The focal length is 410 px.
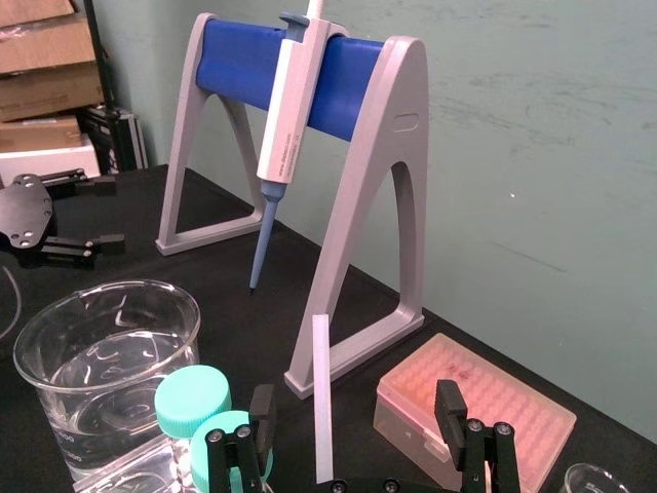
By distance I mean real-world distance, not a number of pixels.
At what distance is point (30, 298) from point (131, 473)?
1.056 ft

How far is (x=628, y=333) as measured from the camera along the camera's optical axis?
57.3 cm

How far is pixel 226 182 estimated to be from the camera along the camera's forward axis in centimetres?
126.1

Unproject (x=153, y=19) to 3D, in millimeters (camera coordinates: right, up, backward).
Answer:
(-562, 736, -1258)

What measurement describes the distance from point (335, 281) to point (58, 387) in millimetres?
180

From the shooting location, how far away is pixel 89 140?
5.216 ft

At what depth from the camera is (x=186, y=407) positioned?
0.599ft

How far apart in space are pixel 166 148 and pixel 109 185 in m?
1.23

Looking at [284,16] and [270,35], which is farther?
[270,35]

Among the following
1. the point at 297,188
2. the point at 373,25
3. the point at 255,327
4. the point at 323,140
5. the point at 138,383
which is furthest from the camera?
the point at 297,188

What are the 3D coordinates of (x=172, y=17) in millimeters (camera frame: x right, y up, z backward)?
(-466, 688, -1172)

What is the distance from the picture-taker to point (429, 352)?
0.32 m

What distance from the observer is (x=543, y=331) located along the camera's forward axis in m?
0.67

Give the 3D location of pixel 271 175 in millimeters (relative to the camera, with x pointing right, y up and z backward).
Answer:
(-48, 61, -318)

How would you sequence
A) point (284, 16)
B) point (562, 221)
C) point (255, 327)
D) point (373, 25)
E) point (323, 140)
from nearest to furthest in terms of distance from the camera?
1. point (284, 16)
2. point (255, 327)
3. point (562, 221)
4. point (373, 25)
5. point (323, 140)

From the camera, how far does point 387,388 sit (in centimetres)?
29.1

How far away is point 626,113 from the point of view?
0.49m

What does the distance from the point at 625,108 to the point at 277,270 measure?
475 mm

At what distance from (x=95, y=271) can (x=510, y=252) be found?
0.60 m

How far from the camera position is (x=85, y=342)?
0.855 ft

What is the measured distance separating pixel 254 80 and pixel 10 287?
1.169 ft

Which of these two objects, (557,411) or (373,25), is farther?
(373,25)

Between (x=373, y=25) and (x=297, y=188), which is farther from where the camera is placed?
(x=297, y=188)
